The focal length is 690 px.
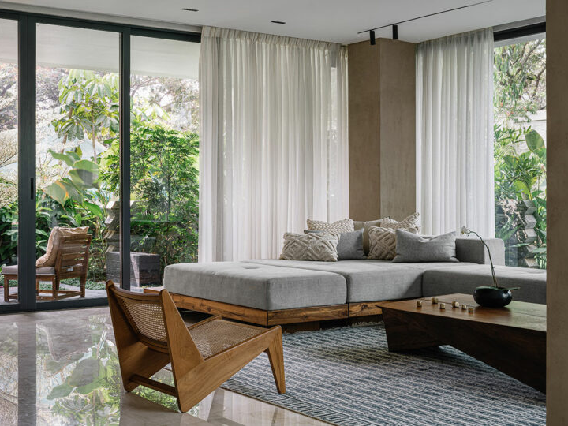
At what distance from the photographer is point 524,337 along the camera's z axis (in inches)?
136

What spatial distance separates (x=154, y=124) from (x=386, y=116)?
7.90 ft

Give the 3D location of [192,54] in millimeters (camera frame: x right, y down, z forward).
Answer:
(-932, -1611, 7028)

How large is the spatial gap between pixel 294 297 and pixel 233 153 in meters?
2.48

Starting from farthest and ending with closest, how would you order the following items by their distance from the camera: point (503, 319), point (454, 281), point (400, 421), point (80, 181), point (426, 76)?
point (426, 76) > point (80, 181) > point (454, 281) > point (503, 319) > point (400, 421)

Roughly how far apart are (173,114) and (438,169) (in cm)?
280

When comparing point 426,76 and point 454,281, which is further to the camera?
point 426,76

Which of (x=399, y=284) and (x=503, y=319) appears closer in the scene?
(x=503, y=319)

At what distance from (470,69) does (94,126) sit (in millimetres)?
3769

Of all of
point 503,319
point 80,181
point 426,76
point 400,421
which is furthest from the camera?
point 426,76

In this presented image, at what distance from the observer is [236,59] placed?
23.2 ft

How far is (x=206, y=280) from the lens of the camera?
17.5ft

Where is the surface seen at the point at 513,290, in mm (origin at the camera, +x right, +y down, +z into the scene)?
(1620, 548, 4923)

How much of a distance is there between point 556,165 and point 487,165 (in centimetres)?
475

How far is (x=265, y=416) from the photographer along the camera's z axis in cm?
305

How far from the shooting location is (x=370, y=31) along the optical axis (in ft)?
22.4

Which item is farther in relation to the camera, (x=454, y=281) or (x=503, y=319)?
(x=454, y=281)

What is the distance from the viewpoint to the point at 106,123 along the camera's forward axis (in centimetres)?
652

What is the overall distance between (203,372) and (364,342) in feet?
6.00

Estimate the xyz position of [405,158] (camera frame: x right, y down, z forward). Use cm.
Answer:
(130, -58, 748)

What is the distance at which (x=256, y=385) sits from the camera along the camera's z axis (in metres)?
3.57

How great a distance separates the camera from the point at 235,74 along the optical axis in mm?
7055

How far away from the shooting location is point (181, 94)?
6921mm
